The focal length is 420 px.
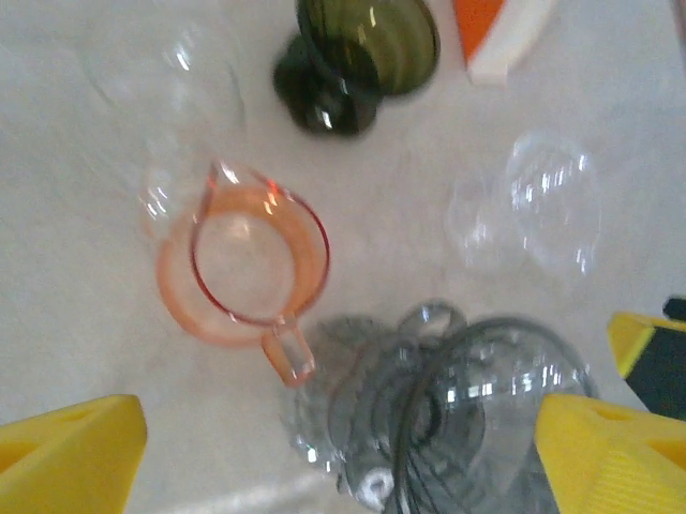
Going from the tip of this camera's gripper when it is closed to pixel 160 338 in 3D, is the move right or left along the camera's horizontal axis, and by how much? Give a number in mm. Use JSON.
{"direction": "left", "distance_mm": 116}

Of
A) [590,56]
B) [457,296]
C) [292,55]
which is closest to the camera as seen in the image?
[292,55]

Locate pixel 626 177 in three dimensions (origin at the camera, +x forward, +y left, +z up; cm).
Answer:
(49.4, -34.4, 9.6)

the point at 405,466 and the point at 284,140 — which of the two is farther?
the point at 284,140

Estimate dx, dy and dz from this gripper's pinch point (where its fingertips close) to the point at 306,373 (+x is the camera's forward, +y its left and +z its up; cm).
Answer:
(14.0, 1.8, -2.8)

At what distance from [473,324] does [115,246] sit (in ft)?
0.746

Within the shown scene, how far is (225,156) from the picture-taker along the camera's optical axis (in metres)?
0.309

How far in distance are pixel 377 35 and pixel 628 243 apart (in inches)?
14.71

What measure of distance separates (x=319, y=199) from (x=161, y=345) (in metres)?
0.157

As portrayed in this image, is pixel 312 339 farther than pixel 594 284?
No

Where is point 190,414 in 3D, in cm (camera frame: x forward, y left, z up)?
(27.4, 9.6, -10.3)

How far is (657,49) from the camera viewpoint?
563mm

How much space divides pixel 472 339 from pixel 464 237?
0.231 meters

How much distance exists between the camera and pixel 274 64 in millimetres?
330

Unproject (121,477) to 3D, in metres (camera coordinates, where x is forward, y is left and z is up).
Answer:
(0.085, 0.044, -0.045)

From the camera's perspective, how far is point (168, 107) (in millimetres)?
298

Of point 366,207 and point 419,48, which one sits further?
point 366,207

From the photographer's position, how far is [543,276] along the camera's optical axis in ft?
1.364

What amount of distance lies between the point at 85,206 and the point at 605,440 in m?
0.294

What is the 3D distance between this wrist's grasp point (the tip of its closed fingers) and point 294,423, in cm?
22.5

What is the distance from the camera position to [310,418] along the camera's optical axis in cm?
26.7

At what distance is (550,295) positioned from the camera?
1.364ft

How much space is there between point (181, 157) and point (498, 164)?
30.2 centimetres

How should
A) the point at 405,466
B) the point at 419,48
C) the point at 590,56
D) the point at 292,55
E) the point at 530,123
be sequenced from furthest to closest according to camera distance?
the point at 590,56 > the point at 530,123 > the point at 292,55 > the point at 419,48 > the point at 405,466

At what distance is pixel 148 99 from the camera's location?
294 millimetres

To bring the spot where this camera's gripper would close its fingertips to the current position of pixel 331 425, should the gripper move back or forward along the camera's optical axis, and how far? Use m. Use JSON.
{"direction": "forward", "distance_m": 0.120}

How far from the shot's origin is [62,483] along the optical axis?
6.7 centimetres
